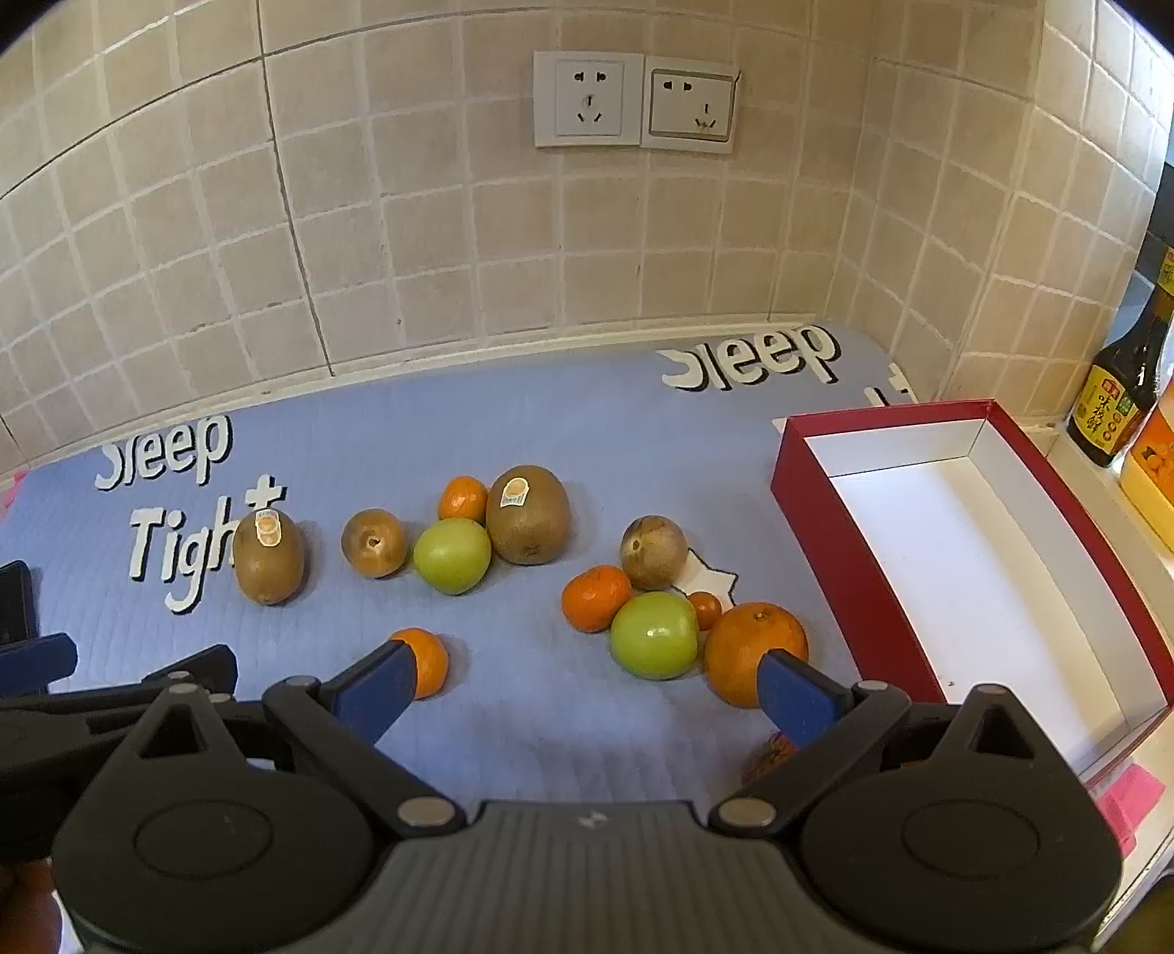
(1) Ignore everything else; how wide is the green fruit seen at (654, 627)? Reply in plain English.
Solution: I'd estimate 0.047 m.
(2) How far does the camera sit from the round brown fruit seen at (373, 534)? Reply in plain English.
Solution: About 0.319 m from the camera.
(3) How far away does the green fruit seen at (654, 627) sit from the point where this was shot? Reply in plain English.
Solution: It's 0.275 m away.
